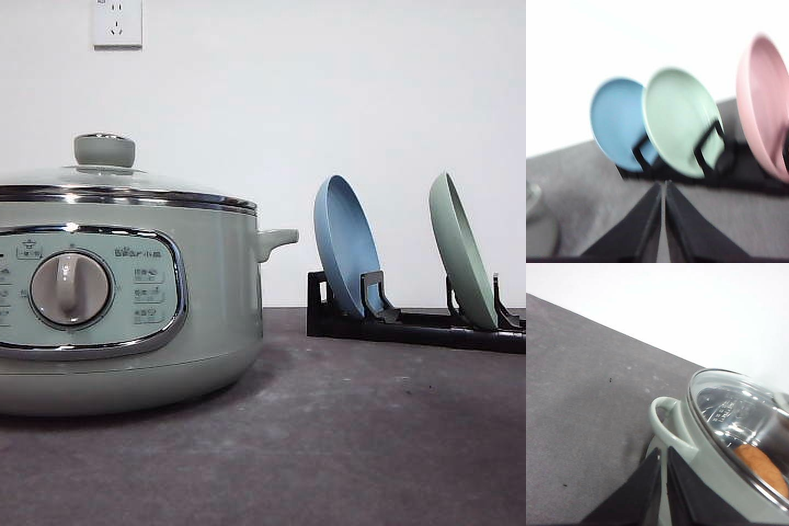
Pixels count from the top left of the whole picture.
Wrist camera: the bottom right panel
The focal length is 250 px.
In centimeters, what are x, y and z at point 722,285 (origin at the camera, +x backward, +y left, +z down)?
(-66.3, -17.2, -29.1)

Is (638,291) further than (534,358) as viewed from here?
Yes

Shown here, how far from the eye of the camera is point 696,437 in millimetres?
215

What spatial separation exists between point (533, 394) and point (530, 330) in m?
0.23

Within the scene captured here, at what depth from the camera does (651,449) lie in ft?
1.01

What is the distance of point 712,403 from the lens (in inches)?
13.43

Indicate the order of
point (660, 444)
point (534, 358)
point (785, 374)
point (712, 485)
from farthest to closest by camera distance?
point (785, 374)
point (534, 358)
point (660, 444)
point (712, 485)

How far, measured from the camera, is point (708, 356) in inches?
30.38

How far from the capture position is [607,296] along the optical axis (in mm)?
679

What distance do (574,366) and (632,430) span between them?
0.18 metres

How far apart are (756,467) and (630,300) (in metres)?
0.57

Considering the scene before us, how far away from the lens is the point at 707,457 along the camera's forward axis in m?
0.20

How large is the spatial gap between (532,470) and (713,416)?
0.24 m

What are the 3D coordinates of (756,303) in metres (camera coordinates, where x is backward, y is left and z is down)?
(-0.687, -0.277, -0.255)

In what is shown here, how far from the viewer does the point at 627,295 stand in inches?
26.68

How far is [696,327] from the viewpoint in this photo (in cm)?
72.3

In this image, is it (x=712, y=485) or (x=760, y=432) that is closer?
(x=712, y=485)
